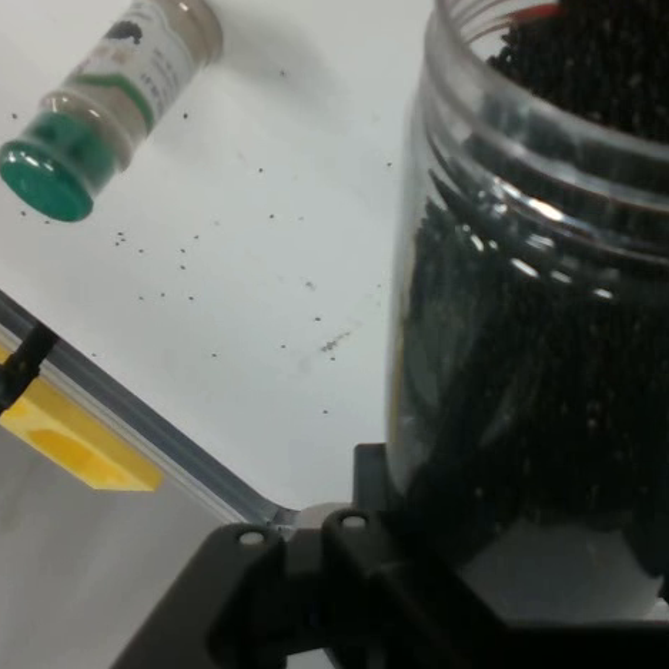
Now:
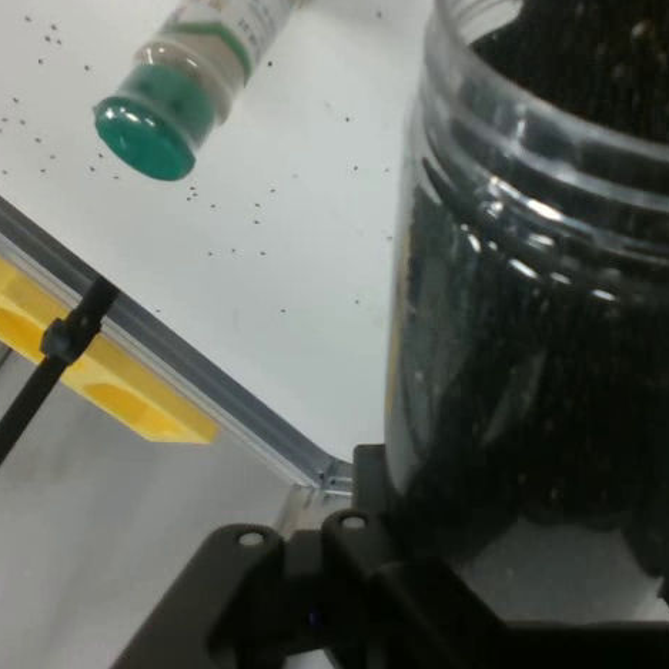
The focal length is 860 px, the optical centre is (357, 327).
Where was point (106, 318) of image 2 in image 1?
[46, 363]
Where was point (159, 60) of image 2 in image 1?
[62, 109]
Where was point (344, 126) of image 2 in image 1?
[258, 177]
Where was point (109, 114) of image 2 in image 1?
[10, 158]
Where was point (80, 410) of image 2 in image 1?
[29, 458]
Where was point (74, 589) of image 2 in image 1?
[16, 643]
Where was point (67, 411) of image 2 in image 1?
[16, 459]
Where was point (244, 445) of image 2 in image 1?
[188, 493]
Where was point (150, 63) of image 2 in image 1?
[54, 111]
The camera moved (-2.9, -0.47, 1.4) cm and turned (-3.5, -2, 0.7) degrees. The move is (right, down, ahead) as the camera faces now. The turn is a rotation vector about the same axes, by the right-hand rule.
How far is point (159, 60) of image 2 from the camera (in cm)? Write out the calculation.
Same point in image 1: (62, 109)
Lens distortion: small
Corrected for the turn = (62, 109) rotated by (3.5, 2, -0.7) degrees = (87, 58)
Parallax in x = 87 − 159 = -72 px
Pixels from centre = 87 − 357 = -270 px
Depth = (focal length × move right − pixels from centre × move ahead) ÷ parallax = (860 × (-2.9) − (-270) × 1.4) ÷ (-72) = (-2494 − (-378)) ÷ (-72) = -2116 ÷ (-72) = 29.4 cm
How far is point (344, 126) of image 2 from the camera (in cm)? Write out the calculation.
Same point in image 1: (258, 177)
Lens distortion: small
Corrected for the turn = (258, 177) rotated by (3.5, 2, -0.7) degrees = (285, 124)
Parallax in x = 285 − 344 = -59 px
Pixels from centre = 285 − 357 = -72 px
Depth = (focal length × move right − pixels from centre × move ahead) ÷ parallax = (860 × (-2.9) − (-72) × 1.4) ÷ (-59) = (-2494 − (-100.8)) ÷ (-59) = -2393.2 ÷ (-59) = 40.6 cm
